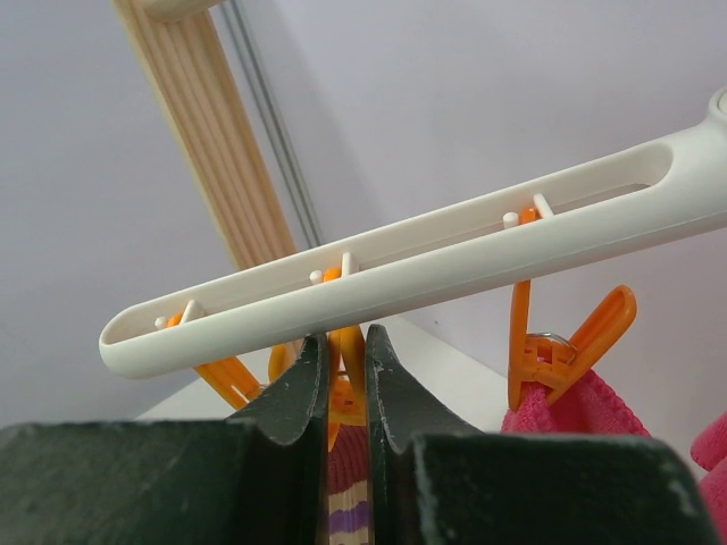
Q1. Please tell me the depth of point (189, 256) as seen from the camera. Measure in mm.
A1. That's 834mm.

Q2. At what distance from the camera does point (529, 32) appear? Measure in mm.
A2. It's roughly 374mm from the lens.

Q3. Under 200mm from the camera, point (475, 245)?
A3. Yes.

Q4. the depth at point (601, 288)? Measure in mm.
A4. 455mm, roughly.

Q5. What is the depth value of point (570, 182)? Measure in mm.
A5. Depth: 111mm.

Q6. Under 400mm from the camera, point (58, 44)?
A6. No.

